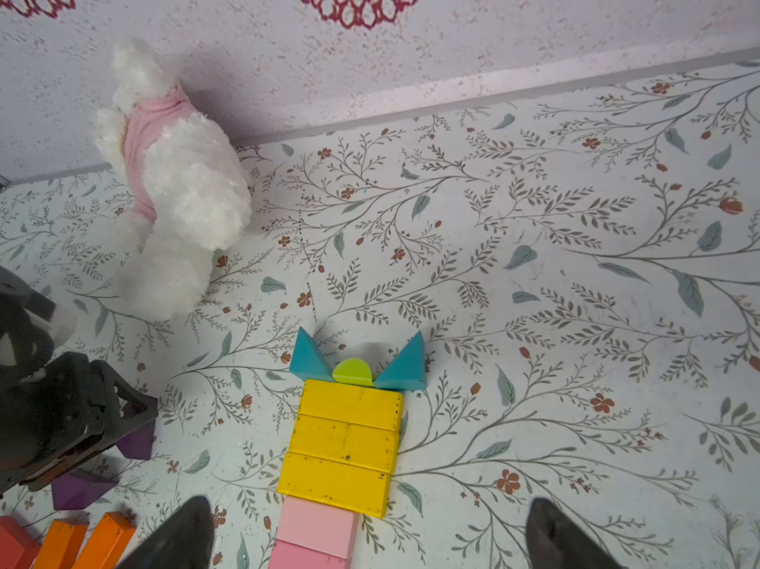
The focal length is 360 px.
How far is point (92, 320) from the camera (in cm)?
44.9
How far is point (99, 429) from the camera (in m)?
0.256
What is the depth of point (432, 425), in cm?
29.9
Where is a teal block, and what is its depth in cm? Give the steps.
Location: (401, 377)
Edge pixels: (395, 358), (425, 384)
Size in pixels = √((425 − 395)² + (384 − 358)²) = 40 px
Actual size ≈ 3.1 cm
Distance from the camera = focal length × actual size ÷ size in pixels = 360 × 3.1 ÷ 40 = 27.9 cm
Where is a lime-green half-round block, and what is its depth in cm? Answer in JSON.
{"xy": [351, 372], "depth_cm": 30.3}
